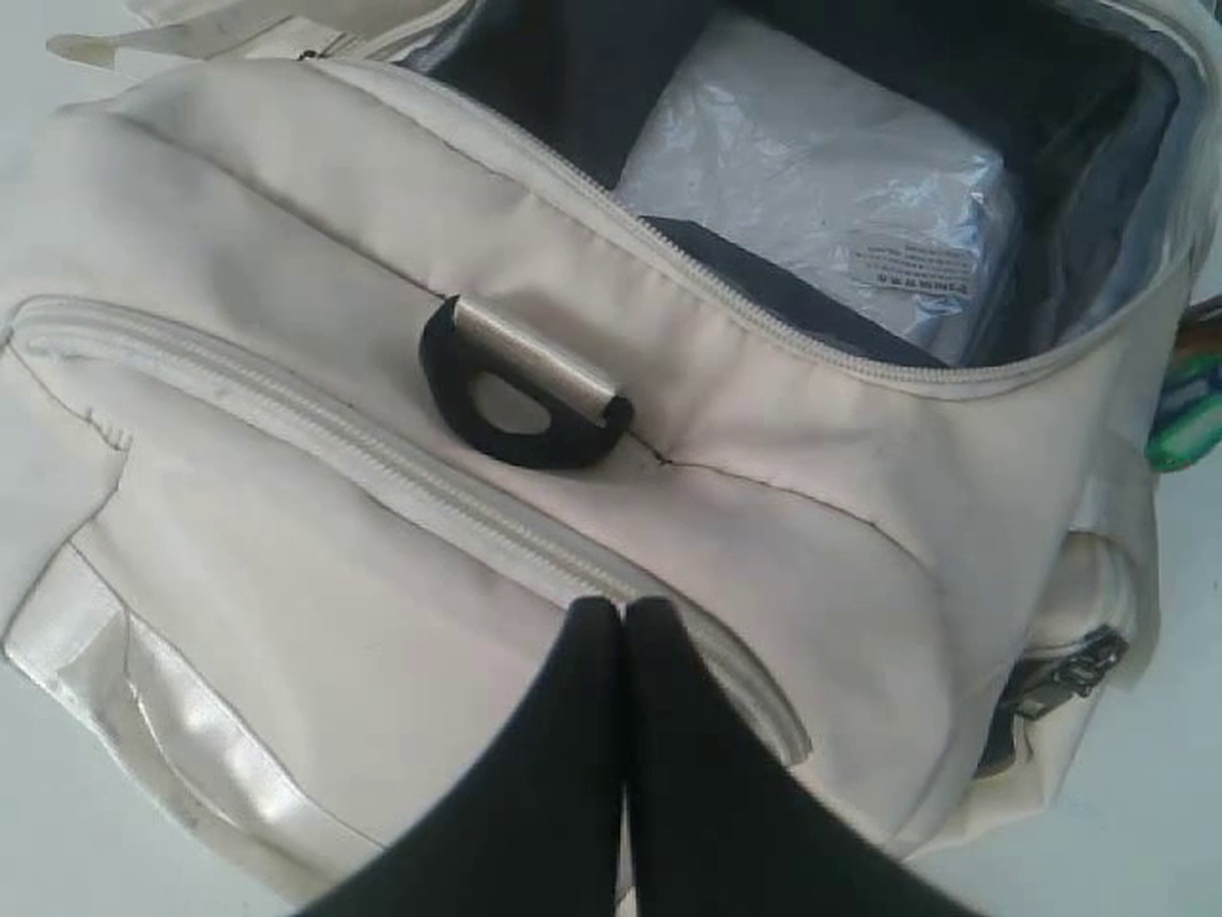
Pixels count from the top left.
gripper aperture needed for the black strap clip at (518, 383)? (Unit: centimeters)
2.7
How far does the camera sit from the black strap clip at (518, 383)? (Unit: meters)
0.198
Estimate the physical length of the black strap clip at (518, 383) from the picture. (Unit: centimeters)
4.6
